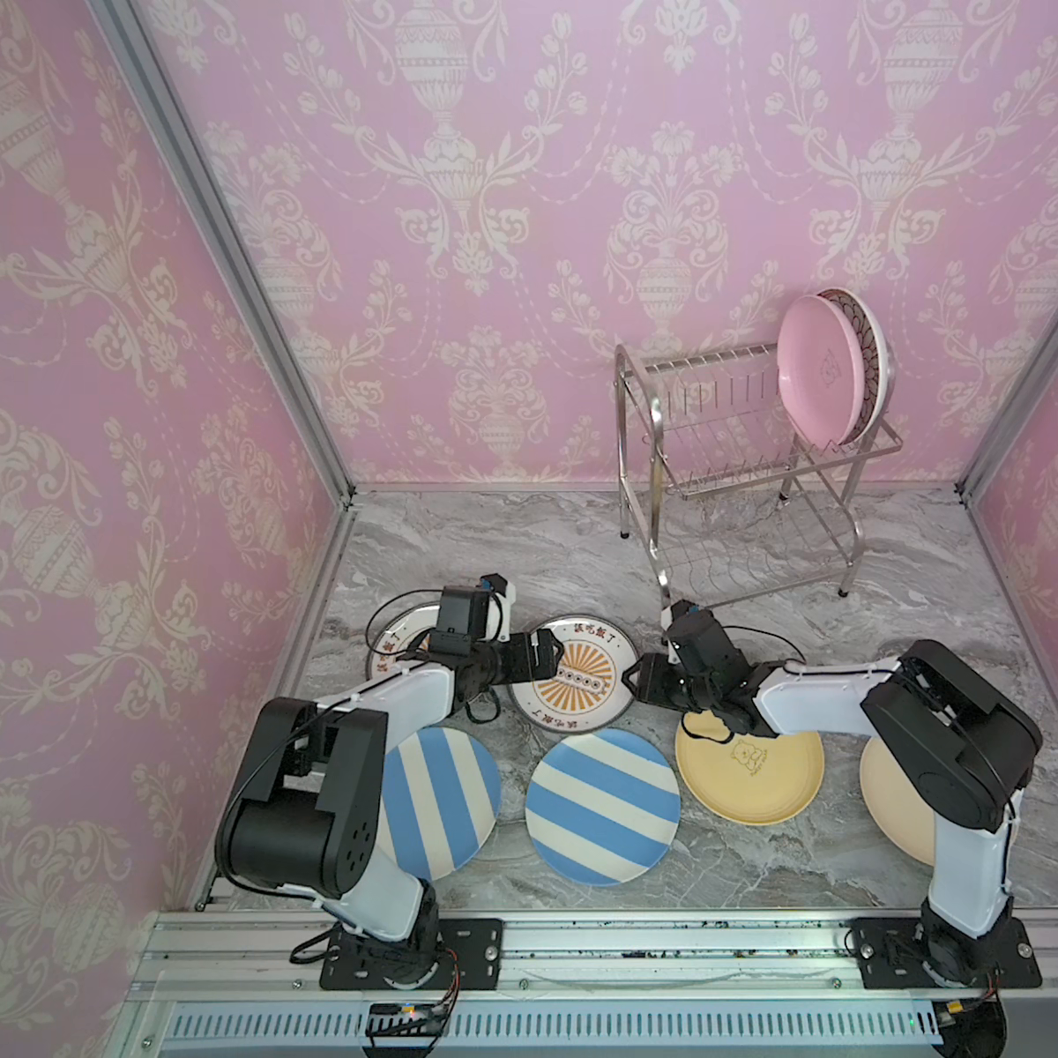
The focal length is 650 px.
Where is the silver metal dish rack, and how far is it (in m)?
(734, 507), 1.211 m
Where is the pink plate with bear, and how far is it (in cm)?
(808, 349), 90.5 cm
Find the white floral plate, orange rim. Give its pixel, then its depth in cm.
(875, 347), 76.7 cm
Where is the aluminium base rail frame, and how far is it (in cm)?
(566, 987), 73.6 cm
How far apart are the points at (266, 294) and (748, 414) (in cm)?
73.4
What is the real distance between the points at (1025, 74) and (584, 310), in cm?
60.5
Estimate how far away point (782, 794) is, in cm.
86.2
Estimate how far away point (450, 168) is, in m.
0.84
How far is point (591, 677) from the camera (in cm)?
98.5
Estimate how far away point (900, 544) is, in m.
1.15
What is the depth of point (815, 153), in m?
0.83
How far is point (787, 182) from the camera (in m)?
0.85
